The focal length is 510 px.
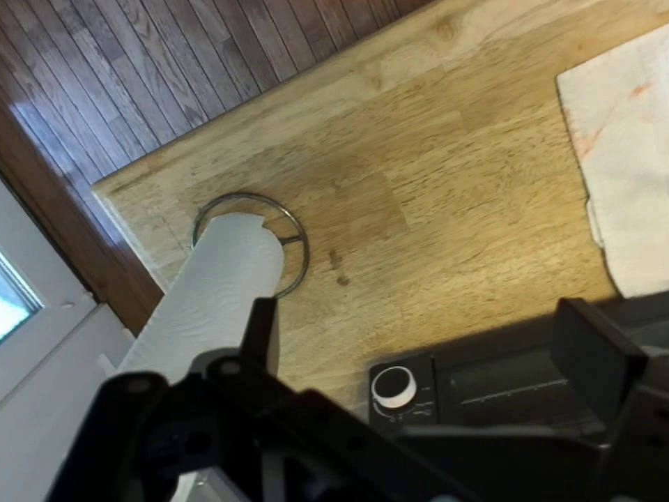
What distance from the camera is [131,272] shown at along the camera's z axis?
1.699 m

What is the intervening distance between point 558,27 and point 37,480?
1.586 meters

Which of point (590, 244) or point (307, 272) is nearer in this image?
point (590, 244)

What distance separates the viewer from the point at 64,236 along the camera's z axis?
65.56 inches

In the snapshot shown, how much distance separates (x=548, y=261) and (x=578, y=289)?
44mm

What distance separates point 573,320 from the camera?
5.87 inches

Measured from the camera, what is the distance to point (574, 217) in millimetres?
469

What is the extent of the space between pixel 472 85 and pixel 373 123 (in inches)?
3.45

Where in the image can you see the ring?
[304,239]

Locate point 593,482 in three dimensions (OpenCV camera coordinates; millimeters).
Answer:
(38, 34, 75)

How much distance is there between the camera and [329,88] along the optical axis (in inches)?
17.58

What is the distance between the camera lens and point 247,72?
134.8cm

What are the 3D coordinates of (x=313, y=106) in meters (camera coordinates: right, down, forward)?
(-0.019, -0.129, 0.456)

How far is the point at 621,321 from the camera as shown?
47.1 cm

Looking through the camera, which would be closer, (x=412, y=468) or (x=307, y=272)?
(x=412, y=468)

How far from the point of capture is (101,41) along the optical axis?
1366 mm

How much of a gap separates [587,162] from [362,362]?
30.6cm

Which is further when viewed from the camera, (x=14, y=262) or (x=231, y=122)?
(x=14, y=262)
